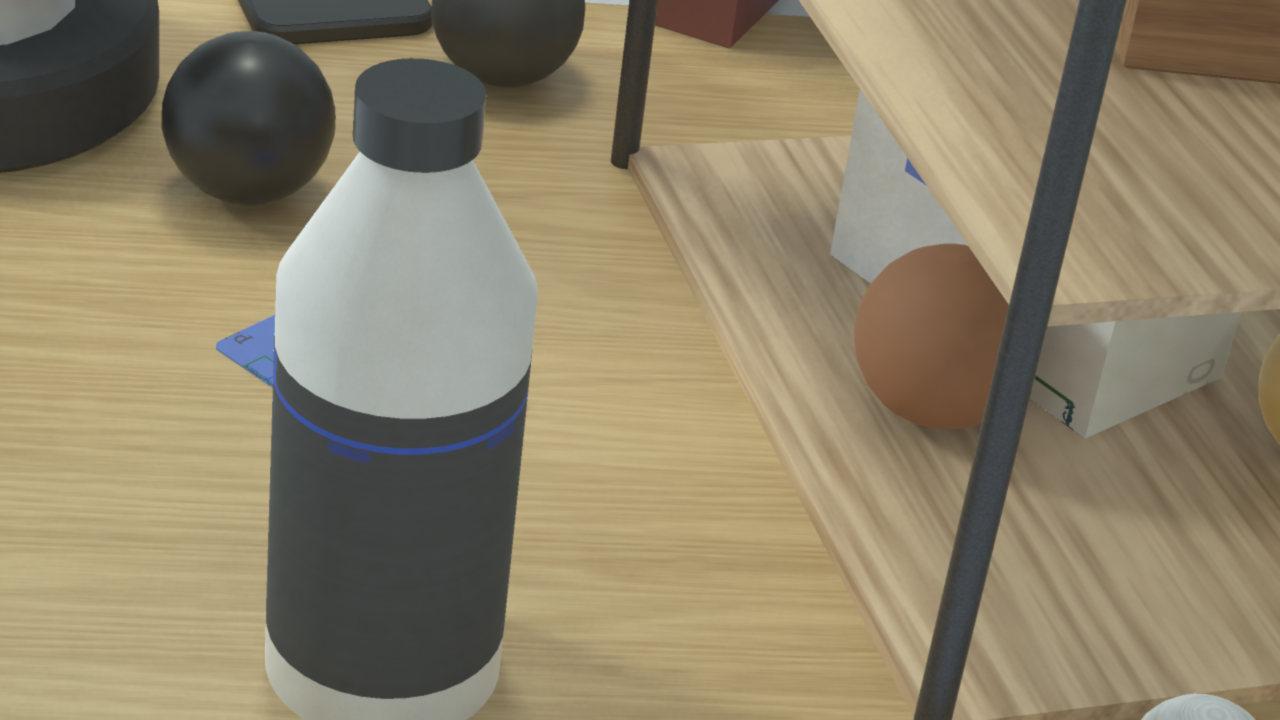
| the bottle at (398, 417)/the ball at (248, 118) closer to camera | The bottle |
| the spot at pixel (1005, 243)/the spot at pixel (931, 336) closer to camera | The spot at pixel (1005, 243) |
| the bottle at (398, 417) distance from the spot at pixel (925, 488) | 218 millimeters |
| the spot at pixel (1178, 326) z distance from camera | 785 millimeters |
| distance the spot at pixel (931, 336) to the ball at (248, 118) | 235 millimeters |
| lens-to-spot at pixel (1245, 92) distance | 694 millimeters |
| measured distance the spot at pixel (1245, 92) to the spot at pixel (1005, 243) | 119 millimeters |
